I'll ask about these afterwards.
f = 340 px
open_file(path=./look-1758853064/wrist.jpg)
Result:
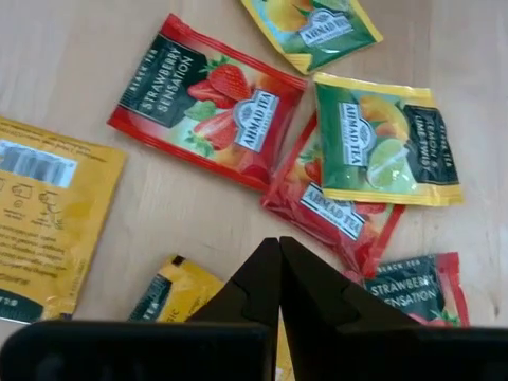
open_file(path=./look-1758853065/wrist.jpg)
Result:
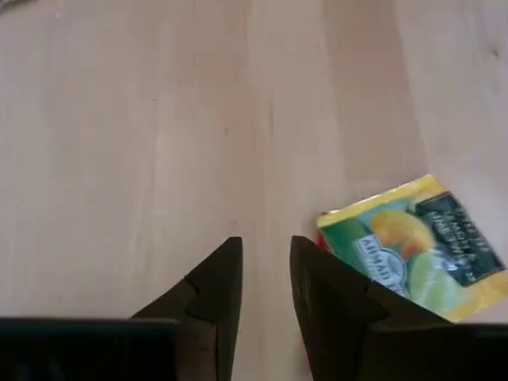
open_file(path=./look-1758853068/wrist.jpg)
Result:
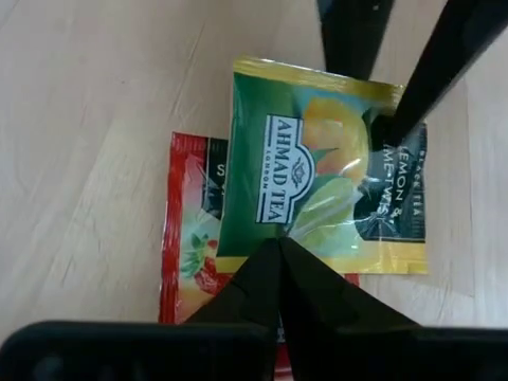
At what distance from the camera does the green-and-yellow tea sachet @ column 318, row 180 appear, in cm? About 9.8cm from the camera.
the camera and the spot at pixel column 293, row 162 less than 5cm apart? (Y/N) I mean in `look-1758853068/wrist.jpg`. N
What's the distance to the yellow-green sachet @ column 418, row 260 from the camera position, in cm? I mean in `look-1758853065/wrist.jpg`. Approximately 15.8cm.
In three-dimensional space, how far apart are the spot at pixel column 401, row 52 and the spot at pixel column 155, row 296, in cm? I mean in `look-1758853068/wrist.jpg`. 11.8cm or so.
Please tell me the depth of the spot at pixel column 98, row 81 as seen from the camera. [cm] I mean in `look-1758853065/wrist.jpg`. The depth is 16.4cm.
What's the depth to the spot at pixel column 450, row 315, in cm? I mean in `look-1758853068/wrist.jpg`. Somewhere near 10.4cm.
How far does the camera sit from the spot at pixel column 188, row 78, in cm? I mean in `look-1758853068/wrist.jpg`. I'd estimate 10.2cm.
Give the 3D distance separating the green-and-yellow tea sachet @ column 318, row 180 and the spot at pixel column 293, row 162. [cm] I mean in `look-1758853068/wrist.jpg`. Around 0.9cm.
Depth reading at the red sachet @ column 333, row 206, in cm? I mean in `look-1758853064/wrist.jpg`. 16.2cm.
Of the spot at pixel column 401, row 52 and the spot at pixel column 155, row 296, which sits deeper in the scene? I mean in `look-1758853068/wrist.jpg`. The spot at pixel column 401, row 52 is further away.
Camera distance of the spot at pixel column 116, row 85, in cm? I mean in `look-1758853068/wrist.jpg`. About 9.5cm from the camera.
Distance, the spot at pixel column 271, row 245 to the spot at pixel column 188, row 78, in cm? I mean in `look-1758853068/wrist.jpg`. It comes to 5.5cm.
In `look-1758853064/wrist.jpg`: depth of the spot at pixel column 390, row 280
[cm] It's 16.5cm away.
